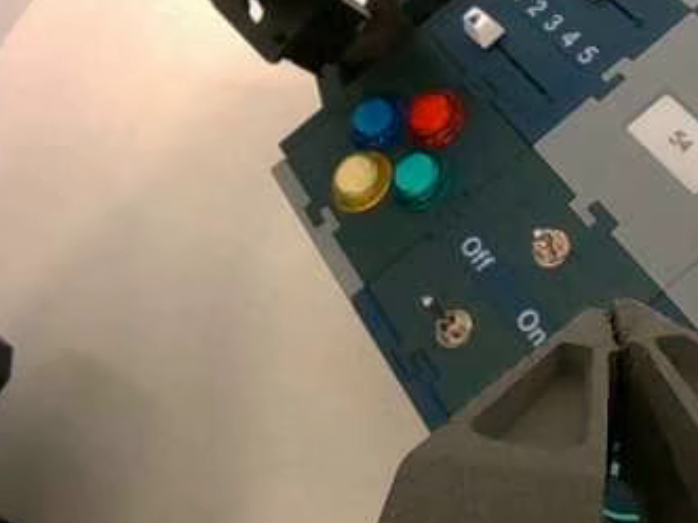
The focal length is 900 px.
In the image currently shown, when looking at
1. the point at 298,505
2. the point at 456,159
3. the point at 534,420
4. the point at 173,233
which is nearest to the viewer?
the point at 534,420

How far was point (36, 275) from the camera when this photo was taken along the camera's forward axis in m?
0.695

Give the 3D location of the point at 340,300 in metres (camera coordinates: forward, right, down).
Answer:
(0.542, -0.002, 0.022)

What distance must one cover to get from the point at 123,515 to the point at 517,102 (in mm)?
330

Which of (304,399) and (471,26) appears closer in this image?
(471,26)

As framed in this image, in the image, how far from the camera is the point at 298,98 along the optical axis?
2.070 feet

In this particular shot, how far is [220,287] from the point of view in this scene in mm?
596

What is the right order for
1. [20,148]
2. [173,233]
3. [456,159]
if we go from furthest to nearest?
[20,148], [173,233], [456,159]

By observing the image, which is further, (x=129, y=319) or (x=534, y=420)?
(x=129, y=319)

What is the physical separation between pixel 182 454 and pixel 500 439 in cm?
49.0

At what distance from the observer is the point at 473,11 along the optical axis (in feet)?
1.475

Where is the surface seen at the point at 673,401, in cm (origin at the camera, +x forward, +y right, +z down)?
(9.6, 3.6, 1.6)

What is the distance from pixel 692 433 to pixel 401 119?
1.220ft

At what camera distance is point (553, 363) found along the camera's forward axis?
0.108m

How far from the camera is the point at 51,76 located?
79.3cm

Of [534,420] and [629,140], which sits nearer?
[534,420]

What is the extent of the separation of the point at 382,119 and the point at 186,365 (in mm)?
220

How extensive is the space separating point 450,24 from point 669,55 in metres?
0.125

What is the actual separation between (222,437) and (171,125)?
0.815 feet

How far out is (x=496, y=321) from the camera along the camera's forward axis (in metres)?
0.379

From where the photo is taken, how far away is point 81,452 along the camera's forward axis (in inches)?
23.65

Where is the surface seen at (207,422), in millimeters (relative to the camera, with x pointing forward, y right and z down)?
(559, -76, 91)

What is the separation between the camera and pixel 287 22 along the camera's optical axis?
0.390m
